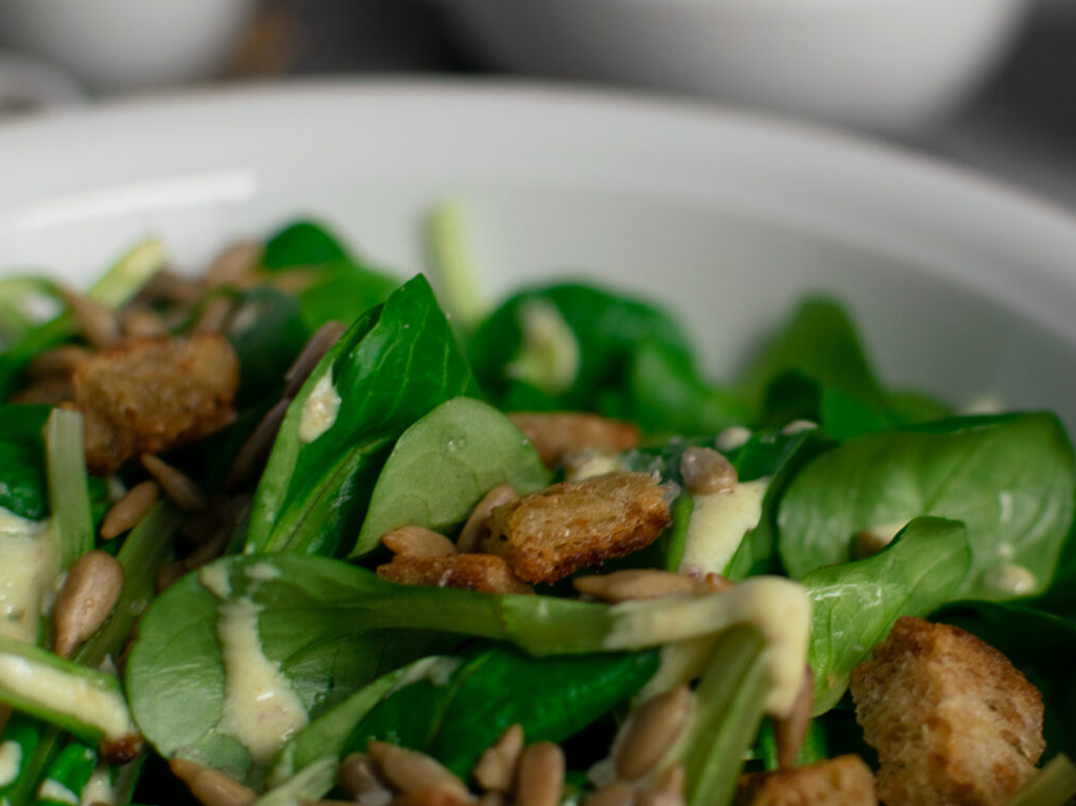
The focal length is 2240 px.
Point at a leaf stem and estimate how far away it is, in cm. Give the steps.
Location: (67, 485)
Opposite edges: (60, 408), (69, 569)
Apparent size = √((69 − 60)² + (569 − 408)²) = 161 px
Actual size ≈ 1.6 cm
Depth = focal length × actual size ÷ apparent size = 2240 × 1.6 ÷ 161 = 22.3 cm
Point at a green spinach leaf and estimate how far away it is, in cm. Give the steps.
Location: (502, 701)
Opposite edges: (350, 737), (656, 669)
Apparent size = √((656 − 350)² + (737 − 669)²) = 313 px
Actual size ≈ 2.8 cm
Depth = focal length × actual size ÷ apparent size = 2240 × 2.8 ÷ 313 = 20.0 cm
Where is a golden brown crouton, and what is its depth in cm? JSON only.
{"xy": [947, 722], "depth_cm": 20.3}
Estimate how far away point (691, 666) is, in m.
0.20
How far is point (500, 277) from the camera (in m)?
0.28
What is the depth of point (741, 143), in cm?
27.6
